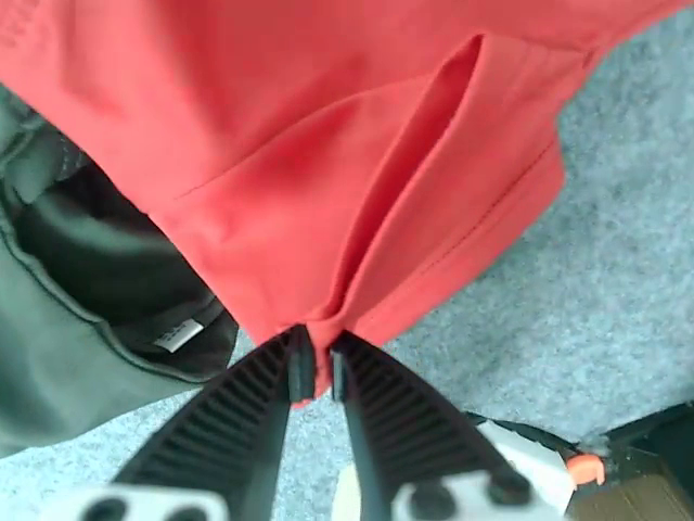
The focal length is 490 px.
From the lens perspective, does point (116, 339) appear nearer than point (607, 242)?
Yes

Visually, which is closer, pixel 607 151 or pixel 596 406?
pixel 607 151

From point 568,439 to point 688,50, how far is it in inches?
7.23

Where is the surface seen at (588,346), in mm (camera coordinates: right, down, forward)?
(111, 39, 224)

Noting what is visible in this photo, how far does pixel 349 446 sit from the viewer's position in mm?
240

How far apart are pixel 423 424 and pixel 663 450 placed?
215mm

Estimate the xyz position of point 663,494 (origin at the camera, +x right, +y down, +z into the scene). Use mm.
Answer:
(174, 128, 267)

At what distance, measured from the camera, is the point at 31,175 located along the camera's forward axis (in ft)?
0.464

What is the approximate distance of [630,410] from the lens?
0.244 m

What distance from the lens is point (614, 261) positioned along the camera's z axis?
0.203m

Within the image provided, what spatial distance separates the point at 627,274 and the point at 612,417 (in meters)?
0.083

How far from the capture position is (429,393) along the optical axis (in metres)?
0.101

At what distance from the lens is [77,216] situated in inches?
5.98

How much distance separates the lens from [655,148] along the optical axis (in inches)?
7.14

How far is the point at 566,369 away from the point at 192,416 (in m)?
0.191

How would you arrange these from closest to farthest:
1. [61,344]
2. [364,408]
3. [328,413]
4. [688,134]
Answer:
[364,408] < [61,344] < [688,134] < [328,413]

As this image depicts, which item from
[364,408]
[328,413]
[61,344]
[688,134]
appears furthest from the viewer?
[328,413]

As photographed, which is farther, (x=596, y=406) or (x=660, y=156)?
(x=596, y=406)

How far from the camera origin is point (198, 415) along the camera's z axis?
94 millimetres

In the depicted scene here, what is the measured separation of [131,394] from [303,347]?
0.216 ft

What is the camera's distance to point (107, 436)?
0.236 metres

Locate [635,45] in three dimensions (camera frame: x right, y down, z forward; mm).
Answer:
(98, -72, 164)

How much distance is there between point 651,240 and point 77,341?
0.213 meters
